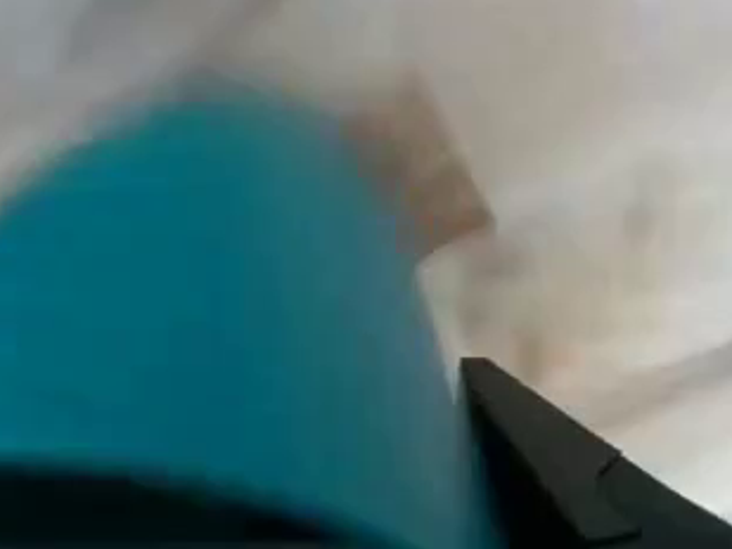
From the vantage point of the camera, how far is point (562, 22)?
0.141 metres

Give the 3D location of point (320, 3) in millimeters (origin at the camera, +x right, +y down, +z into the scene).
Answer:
(-9, -52, 146)

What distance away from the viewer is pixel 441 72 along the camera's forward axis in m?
0.148

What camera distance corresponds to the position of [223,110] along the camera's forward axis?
0.487ft

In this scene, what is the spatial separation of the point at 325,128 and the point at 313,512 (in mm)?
108

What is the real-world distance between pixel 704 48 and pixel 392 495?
11.2 cm

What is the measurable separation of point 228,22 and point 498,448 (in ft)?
0.351

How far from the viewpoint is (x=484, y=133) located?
0.152 meters

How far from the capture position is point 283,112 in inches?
6.18

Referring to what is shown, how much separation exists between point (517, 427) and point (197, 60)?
0.107 m

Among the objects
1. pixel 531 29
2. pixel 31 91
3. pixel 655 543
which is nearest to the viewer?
pixel 655 543

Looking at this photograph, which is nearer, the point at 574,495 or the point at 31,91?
the point at 574,495

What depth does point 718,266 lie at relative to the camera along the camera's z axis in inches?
6.18

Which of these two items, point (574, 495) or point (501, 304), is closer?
point (574, 495)

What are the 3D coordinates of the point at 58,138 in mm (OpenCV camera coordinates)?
(-68, -30, 167)

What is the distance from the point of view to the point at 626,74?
14.3cm

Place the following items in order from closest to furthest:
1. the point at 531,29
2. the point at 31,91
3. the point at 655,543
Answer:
1. the point at 655,543
2. the point at 531,29
3. the point at 31,91

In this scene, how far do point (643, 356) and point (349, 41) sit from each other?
0.092m

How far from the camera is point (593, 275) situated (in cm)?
16.2

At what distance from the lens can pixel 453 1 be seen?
5.61 inches

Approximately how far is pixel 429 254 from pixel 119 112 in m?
0.073

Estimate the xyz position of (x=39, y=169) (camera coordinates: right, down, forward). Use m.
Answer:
(-0.074, -0.024, 0.172)
